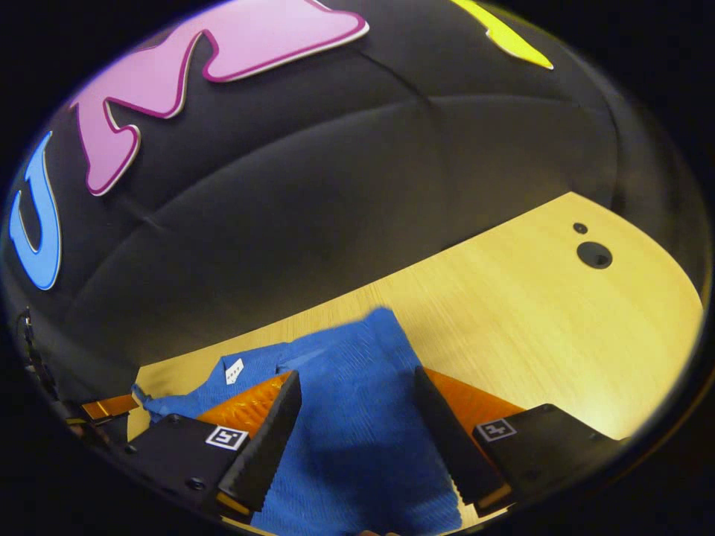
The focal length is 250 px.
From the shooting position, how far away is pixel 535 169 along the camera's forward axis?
250 mm

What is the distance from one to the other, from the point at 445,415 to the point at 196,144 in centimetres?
29.7

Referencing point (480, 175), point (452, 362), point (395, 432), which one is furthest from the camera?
point (480, 175)

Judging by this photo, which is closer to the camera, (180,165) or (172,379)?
(180,165)

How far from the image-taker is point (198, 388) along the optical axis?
27.6 centimetres

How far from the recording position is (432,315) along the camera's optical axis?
0.825ft

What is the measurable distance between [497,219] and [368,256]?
208 mm

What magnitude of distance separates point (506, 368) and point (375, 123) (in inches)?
11.14

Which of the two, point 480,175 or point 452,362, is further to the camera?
point 480,175

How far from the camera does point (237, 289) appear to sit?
0.982 ft

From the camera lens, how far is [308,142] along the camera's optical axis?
0.628 feet

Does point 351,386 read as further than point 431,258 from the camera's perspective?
No

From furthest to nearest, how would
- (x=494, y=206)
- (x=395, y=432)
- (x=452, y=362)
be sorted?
(x=494, y=206), (x=452, y=362), (x=395, y=432)

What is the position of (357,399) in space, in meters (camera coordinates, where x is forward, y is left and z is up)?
(0.188, -0.002, -0.136)

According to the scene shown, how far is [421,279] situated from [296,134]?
242 millimetres

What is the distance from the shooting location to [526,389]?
139 mm

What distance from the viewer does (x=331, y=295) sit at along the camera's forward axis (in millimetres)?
340

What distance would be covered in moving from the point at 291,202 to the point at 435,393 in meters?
0.23

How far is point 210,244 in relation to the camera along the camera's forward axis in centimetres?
24.2

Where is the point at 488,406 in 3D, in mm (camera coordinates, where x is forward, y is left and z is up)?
(82, -63, -74)

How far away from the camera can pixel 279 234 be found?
257 mm

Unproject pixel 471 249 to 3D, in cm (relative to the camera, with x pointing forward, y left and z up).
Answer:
(30.5, -15.9, 2.9)

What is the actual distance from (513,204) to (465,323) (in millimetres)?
224
